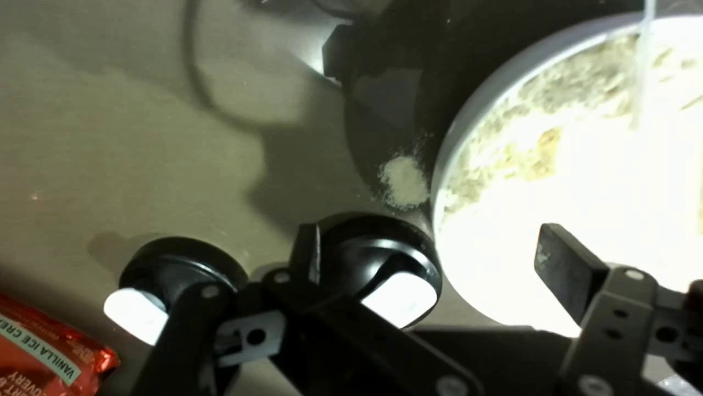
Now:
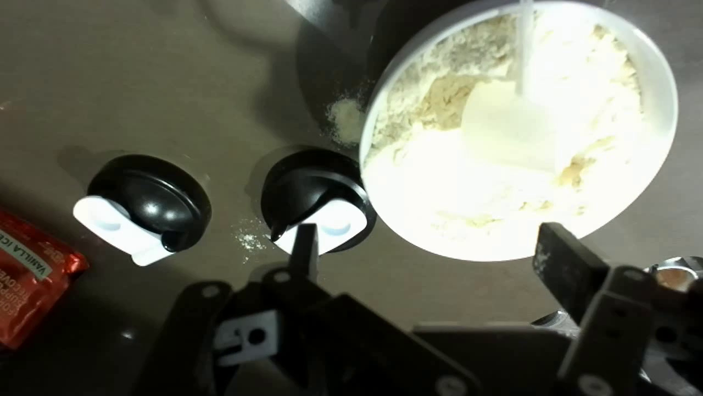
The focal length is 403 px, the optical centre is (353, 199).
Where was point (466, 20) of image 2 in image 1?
[563, 51]
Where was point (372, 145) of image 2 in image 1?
[447, 206]
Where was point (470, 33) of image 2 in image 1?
[566, 66]
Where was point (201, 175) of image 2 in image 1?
[240, 252]
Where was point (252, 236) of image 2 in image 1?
hidden
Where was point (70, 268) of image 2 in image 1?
[100, 367]
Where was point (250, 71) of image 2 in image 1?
[293, 136]
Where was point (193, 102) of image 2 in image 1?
[231, 175]
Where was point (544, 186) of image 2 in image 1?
[660, 239]
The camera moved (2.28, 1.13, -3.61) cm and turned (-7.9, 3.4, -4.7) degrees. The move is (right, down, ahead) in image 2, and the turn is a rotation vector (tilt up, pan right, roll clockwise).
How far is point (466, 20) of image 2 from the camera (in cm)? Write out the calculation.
In image 1: (563, 51)
Lens distortion: small
Without the rotation = (563, 51) rotated by (7.9, -3.4, 4.7) degrees = (559, 8)
Disparity in x = 559 - 466 = 93 px
Pixels from centre = 559 - 353 = 206 px
Depth = (focal length × move right - pixels from centre × move ahead) / disparity = (403 × 2.28 - 206 × (-3.61)) / 93 = (918.84 - (-743.66)) / 93 = 1662.5 / 93 = 17.9 cm
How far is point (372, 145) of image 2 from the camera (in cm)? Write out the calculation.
In image 1: (447, 206)
Lens distortion: small
Without the rotation = (447, 206) rotated by (7.9, -3.4, 4.7) degrees = (424, 157)
Disparity in x = 424 - 372 = 52 px
Pixels from centre = 424 - 353 = 71 px
Depth = (focal length × move right - pixels from centre × move ahead) / disparity = (403 × 2.28 - 71 × (-3.61)) / 52 = (918.84 - (-256.31)) / 52 = 1175.15 / 52 = 22.6 cm
